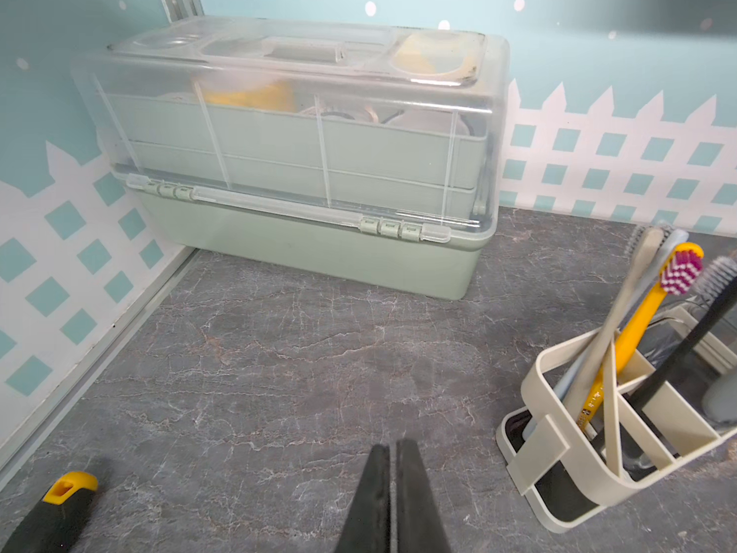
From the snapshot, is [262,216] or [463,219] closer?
[463,219]

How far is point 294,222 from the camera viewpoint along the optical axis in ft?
1.139

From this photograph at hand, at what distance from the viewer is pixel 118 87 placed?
0.313m

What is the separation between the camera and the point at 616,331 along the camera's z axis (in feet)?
0.670

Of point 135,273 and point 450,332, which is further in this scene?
point 135,273

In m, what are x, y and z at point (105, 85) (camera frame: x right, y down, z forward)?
(-0.236, -0.161, 0.316)

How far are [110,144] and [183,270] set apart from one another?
0.480ft

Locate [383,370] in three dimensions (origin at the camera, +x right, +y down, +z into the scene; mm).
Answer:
(16, 88, 333)

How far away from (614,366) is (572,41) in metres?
0.380

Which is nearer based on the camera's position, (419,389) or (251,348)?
(419,389)

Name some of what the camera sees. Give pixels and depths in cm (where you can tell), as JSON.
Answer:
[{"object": "off-white toothbrush holder", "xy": [550, 353], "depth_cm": 20.9}, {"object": "clear lid", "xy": [302, 140]}]

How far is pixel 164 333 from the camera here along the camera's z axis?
0.375 metres

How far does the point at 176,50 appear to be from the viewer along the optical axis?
313 mm

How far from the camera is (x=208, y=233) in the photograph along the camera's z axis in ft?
1.352

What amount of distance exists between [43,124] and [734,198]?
0.845 meters

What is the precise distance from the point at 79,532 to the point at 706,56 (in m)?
0.738

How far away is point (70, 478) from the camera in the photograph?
265 mm

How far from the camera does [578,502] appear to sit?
0.235 meters
